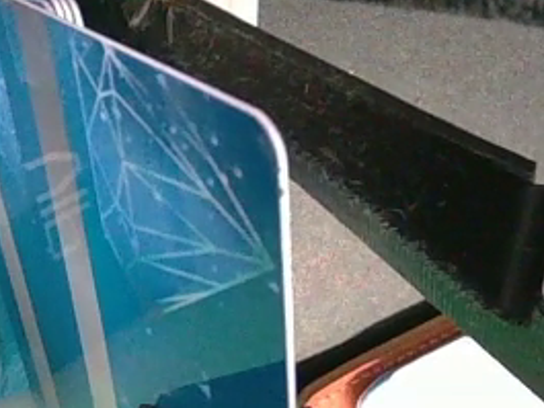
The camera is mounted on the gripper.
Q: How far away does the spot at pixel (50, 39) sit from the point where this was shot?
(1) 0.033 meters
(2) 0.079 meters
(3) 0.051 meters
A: (2)
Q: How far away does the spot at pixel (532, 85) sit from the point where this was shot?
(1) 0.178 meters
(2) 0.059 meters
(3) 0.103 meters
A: (1)
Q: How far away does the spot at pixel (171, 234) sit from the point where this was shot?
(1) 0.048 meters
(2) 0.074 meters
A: (2)
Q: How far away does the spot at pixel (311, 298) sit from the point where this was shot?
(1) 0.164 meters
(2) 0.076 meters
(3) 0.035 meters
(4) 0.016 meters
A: (1)
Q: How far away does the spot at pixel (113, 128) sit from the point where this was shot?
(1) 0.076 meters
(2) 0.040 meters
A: (1)
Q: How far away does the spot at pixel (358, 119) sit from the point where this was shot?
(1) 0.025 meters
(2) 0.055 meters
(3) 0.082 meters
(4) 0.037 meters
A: (3)
